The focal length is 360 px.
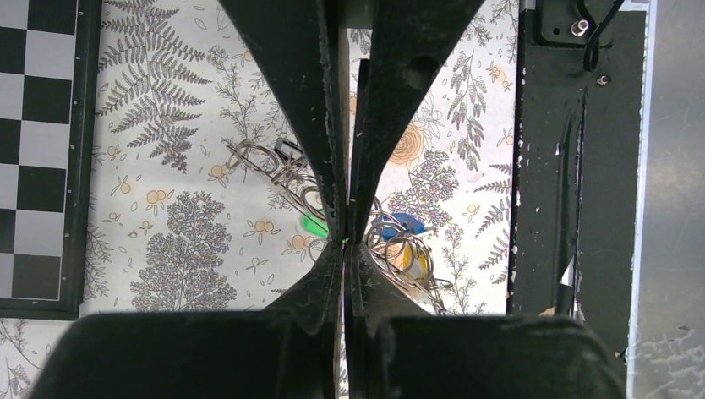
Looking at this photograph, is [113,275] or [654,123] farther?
[654,123]

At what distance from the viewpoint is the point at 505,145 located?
33.8cm

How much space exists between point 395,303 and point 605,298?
0.358 meters

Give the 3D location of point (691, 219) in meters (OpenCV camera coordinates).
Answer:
(0.332, 0.019, 0.350)

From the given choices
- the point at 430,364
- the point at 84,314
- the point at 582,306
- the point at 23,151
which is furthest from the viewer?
the point at 582,306

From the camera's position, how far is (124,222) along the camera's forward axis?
0.314m

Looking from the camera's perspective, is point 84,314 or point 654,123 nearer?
point 84,314

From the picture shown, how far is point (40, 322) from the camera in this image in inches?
12.22

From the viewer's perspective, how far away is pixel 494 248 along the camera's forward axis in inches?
13.34

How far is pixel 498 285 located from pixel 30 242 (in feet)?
1.318

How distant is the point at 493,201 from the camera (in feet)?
1.109

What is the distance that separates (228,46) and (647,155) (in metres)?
0.405

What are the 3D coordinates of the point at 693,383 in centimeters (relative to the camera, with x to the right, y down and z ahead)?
(33.7, 18.1, 35.3)

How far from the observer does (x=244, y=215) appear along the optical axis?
0.322 m

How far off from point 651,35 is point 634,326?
0.280 metres

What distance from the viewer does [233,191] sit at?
0.321 m

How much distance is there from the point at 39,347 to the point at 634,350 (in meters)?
0.547

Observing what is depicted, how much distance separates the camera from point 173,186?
0.317 m

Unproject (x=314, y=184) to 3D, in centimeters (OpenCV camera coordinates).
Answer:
(-3.4, -1.3, 32.5)

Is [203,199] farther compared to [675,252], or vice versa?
[675,252]

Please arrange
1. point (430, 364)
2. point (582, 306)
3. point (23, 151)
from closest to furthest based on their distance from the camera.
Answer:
point (430, 364), point (23, 151), point (582, 306)

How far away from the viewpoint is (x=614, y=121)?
1.122 ft

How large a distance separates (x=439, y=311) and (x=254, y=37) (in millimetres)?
312
